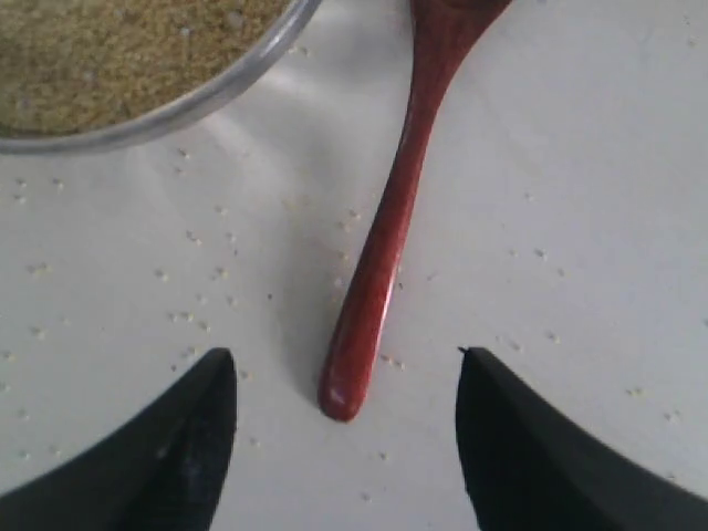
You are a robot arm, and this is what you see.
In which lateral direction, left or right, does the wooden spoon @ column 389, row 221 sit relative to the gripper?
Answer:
right
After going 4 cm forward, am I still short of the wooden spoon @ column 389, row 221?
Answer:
yes
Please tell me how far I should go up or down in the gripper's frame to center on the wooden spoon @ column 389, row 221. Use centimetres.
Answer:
1.7 cm up
